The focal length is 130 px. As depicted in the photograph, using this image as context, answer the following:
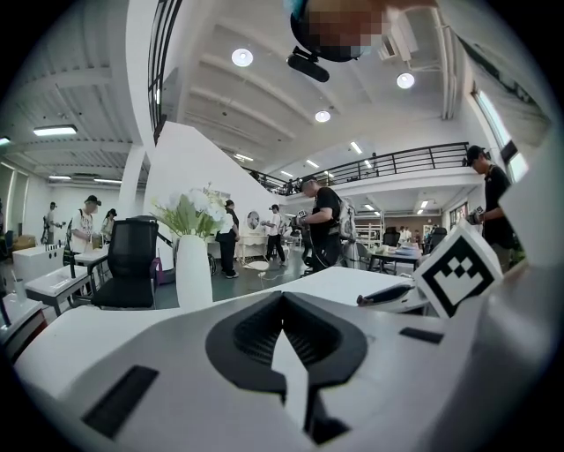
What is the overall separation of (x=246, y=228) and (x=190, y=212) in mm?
4055

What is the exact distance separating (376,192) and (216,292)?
17.785 feet

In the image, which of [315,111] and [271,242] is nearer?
[271,242]

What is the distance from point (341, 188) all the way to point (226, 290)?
520.2cm

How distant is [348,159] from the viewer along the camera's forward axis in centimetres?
770.5

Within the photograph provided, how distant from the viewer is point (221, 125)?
5.867 metres

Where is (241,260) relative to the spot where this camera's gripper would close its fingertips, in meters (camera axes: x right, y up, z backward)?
(-1.124, -0.945, -3.516)

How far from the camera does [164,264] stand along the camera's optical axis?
5.607 ft

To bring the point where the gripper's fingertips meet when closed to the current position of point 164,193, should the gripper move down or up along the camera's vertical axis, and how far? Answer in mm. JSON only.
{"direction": "up", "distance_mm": 853}

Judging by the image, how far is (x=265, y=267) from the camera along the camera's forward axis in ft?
5.815

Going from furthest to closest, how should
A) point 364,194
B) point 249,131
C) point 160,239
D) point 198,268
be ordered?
point 249,131 → point 364,194 → point 160,239 → point 198,268

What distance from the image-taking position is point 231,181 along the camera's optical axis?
150.27 inches

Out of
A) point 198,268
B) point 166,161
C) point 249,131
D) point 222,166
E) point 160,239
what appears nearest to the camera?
point 198,268

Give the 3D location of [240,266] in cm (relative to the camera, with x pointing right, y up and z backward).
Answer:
(-110.4, -108.7, -340.8)

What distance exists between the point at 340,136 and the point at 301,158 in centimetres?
258.6

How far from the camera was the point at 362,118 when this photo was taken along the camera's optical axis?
14.429ft

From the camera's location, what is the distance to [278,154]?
8753 mm

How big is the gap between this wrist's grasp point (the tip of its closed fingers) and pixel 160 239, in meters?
2.468

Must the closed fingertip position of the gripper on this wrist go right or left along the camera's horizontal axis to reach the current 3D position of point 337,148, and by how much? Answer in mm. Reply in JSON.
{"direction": "right", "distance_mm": 3302}

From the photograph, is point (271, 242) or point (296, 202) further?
point (296, 202)

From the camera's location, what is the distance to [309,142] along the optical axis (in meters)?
6.732

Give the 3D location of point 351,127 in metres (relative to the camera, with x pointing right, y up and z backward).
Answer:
(3.251, 4.568, -4.930)

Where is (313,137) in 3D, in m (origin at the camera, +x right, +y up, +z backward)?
(1.778, 4.911, -6.475)

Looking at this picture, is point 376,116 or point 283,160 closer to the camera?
point 376,116

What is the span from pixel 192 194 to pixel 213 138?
924.8 centimetres

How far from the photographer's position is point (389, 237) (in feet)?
9.858

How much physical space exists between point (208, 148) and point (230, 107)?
364.3 centimetres
